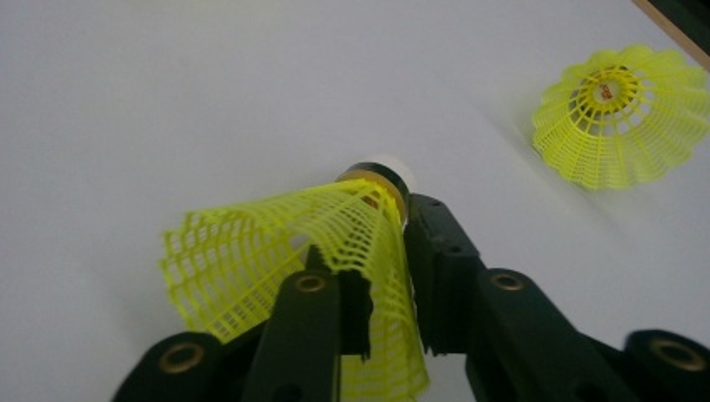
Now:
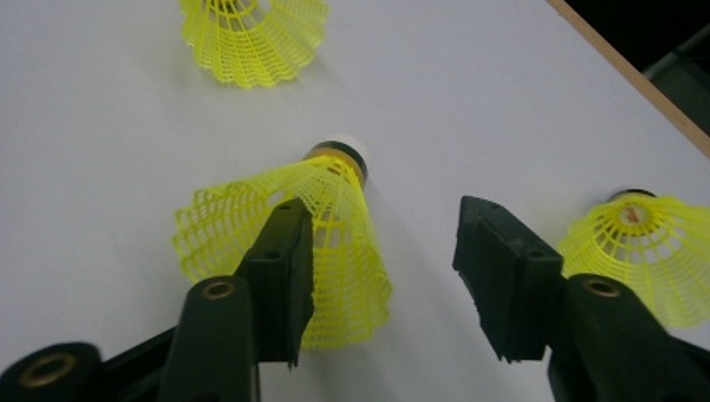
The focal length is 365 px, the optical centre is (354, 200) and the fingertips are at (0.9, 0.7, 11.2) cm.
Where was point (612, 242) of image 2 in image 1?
[586, 119]
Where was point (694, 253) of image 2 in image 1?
[662, 113]
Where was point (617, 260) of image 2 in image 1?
[591, 135]
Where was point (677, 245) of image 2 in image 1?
[647, 110]
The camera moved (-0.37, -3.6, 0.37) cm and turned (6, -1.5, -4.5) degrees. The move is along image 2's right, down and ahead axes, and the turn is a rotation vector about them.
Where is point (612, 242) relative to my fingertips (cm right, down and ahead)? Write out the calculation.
Same point in image 1: (586, 119)
Lens distortion: small
Corrected for the turn = (586, 119) rotated by (-6, 1.5, 4.5) degrees = (600, 176)
Disparity in y = 176 - 242 = -66 px
Pixels from centre = 176 - 200 = -24 px
Depth = (focal length × move down - pixels from centre × move ahead) / disparity = (365 × (-3.6) - (-24) × 0.37) / (-66) = (-1314 - (-8.88)) / (-66) = -1305.12 / (-66) = 19.8 cm
Right of the camera = (x - centre x) × depth / focal length = (612 - 354) × 19.8 / 365 = 14.0 cm
Down from the camera = (y - centre y) × depth / focal length = (242 - 200) × 19.8 / 365 = 2.3 cm
Offset = (right, down, depth) - fingertips = (14.0, 2.3, 19.8) - (0.9, 0.7, 11.2) = (13.1, 1.6, 8.6) cm
Between the fingers? no
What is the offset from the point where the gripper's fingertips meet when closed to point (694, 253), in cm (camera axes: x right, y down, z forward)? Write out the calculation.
Same point in image 1: (662, 113)
Lens distortion: small
Corrected for the turn = (662, 113) rotated by (-6, 1.5, 4.5) degrees = (678, 176)
Disparity in y = 176 - 253 = -77 px
Pixels from centre = 176 - 200 = -24 px
Depth = (focal length × move down - pixels from centre × move ahead) / disparity = (365 × (-3.6) - (-24) × 0.37) / (-77) = (-1314 - (-8.88)) / (-77) = -1305.12 / (-77) = 16.9 cm
Right of the camera ≈ 15.9 cm
Down from the camera ≈ 2.5 cm
Offset = (right, down, depth) - fingertips = (15.9, 2.5, 16.9) - (0.9, 0.7, 11.2) = (15.0, 1.8, 5.7) cm
Between the fingers? no
